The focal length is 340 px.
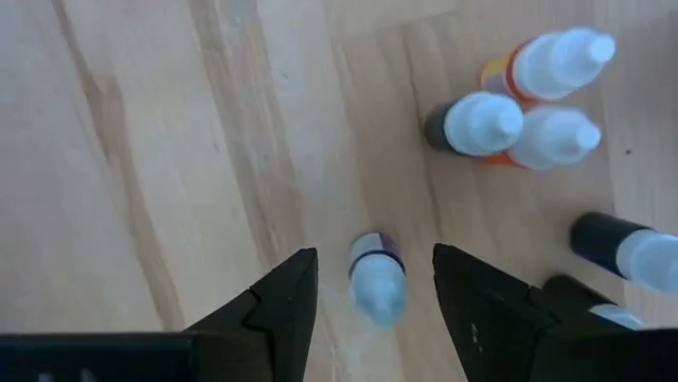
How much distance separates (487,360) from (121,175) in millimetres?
137

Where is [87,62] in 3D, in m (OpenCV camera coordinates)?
(-0.093, -0.048, 0.124)

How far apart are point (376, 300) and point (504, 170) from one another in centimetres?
7.4

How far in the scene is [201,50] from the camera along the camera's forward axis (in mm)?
123

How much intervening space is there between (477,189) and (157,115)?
123 millimetres

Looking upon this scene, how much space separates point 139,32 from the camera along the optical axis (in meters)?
0.122

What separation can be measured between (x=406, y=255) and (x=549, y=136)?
2.66 inches

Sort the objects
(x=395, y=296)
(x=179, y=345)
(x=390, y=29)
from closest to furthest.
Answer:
(x=179, y=345) → (x=395, y=296) → (x=390, y=29)

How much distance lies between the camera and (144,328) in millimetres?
141

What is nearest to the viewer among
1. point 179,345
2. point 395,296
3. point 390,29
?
point 179,345

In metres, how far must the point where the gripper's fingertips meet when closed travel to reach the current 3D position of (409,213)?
0.030

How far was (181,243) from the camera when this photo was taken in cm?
13.5

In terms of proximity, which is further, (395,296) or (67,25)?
(67,25)

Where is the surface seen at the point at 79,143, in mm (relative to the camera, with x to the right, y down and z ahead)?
(-99, -19, 129)

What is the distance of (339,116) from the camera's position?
0.415ft

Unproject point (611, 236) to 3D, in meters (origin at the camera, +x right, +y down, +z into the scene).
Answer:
(0.091, 0.014, 0.115)

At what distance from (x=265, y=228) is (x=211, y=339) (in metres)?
0.096

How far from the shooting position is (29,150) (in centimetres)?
12.9

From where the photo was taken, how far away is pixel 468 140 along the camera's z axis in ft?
0.305

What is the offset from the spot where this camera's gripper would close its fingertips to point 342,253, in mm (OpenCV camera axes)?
(-10, 4, 26)

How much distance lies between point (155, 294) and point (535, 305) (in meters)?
0.136

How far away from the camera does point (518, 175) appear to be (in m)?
0.130

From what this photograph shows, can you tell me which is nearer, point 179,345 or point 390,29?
point 179,345

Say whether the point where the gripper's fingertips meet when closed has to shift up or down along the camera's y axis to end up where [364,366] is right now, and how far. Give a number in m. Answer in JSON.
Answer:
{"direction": "down", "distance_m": 0.053}

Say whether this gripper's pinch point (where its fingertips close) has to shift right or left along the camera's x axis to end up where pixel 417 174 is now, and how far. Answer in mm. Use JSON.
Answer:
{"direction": "right", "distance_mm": 19}

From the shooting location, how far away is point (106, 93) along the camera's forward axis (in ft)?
0.413
